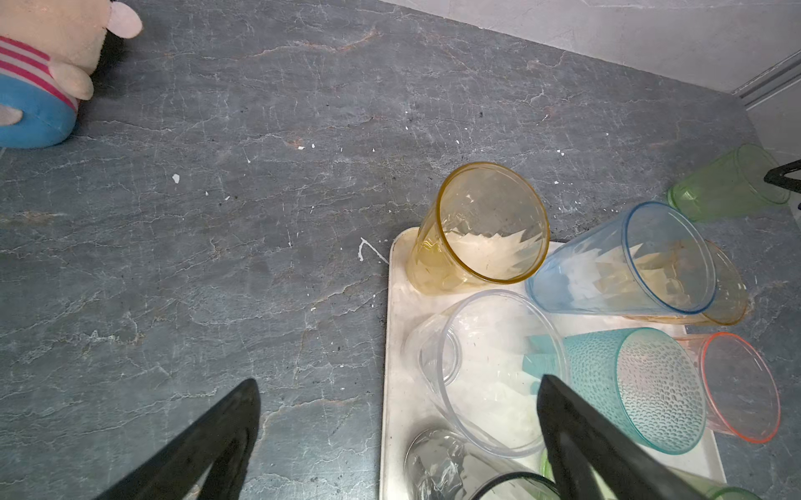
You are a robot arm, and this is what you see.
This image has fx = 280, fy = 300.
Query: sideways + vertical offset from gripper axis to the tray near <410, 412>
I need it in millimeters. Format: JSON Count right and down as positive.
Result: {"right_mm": 12, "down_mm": 174}
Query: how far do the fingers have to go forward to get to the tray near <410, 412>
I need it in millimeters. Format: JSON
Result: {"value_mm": 109}
